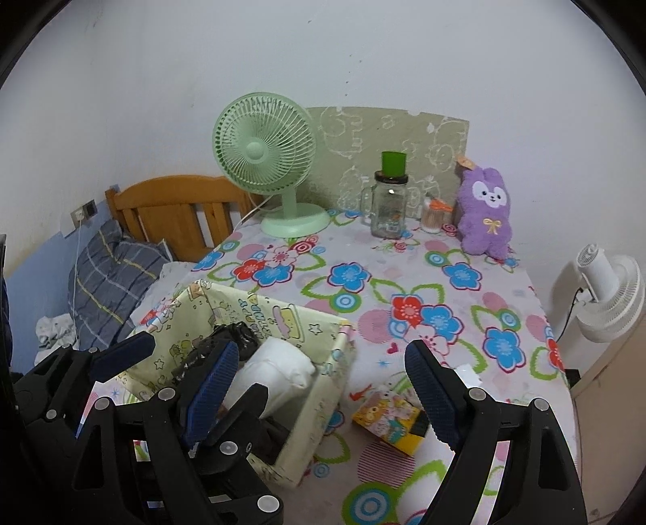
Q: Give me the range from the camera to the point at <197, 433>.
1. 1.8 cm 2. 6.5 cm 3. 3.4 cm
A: 2. 6.5 cm
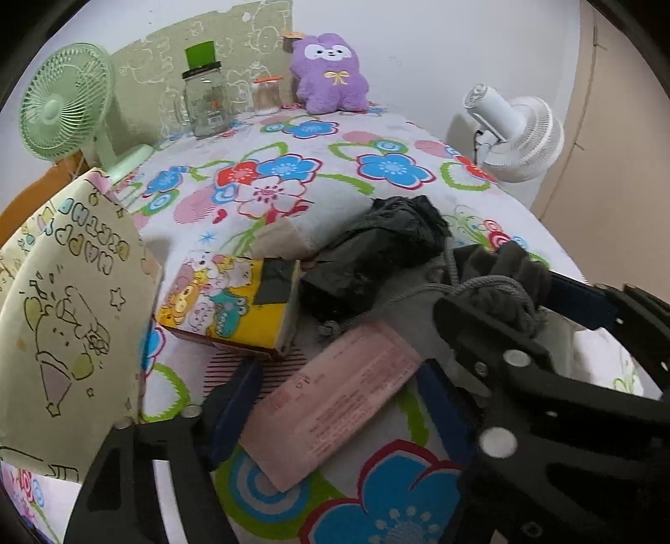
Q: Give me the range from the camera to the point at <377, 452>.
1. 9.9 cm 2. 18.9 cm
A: 1. 9.9 cm
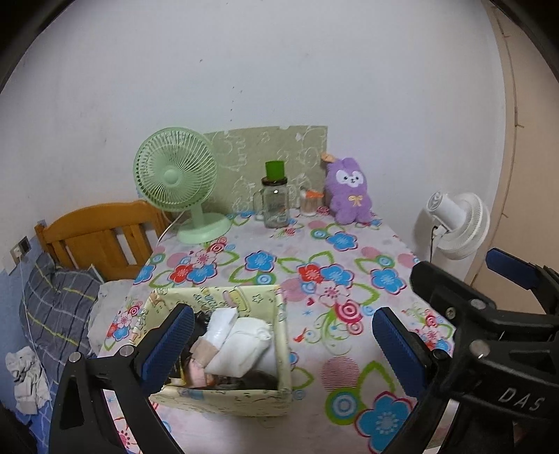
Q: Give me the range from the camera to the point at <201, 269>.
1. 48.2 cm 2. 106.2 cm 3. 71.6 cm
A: 1. 48.2 cm
